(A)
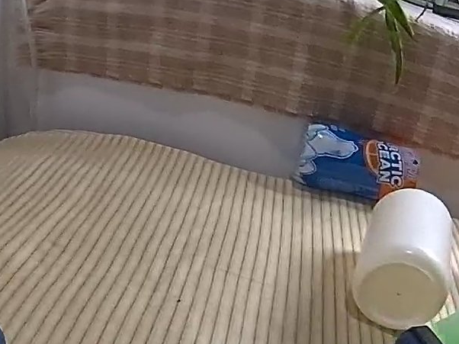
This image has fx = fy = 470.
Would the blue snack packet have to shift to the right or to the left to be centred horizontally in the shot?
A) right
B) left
B
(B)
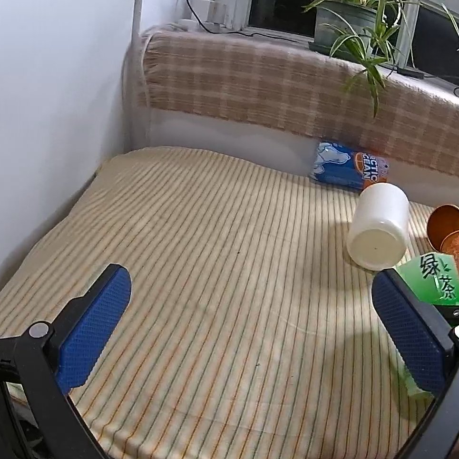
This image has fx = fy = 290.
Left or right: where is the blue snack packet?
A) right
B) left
A
